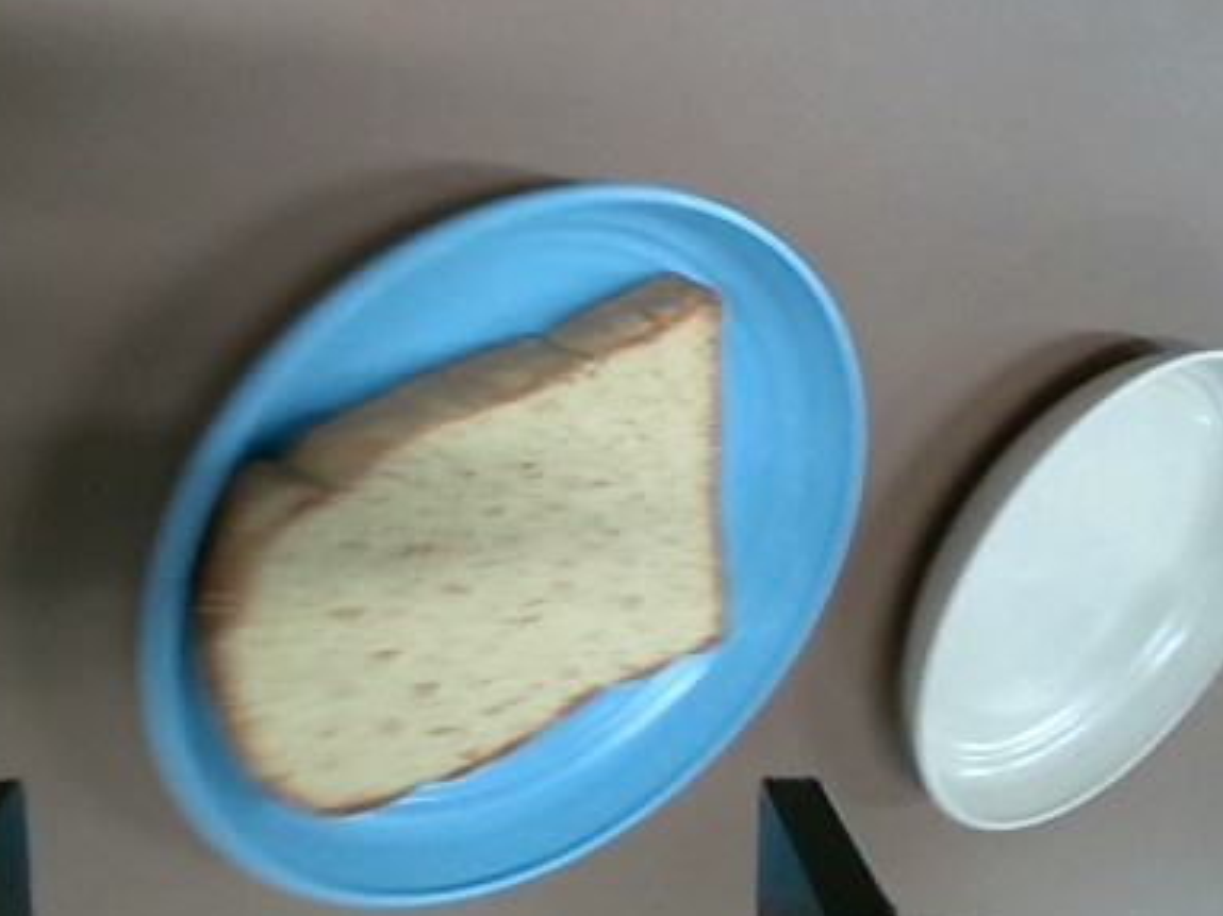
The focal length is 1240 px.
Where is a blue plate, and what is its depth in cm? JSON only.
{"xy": [512, 266], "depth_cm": 28.8}
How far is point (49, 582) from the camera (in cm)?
26.9
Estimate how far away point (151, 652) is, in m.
0.27
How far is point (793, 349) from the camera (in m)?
0.33
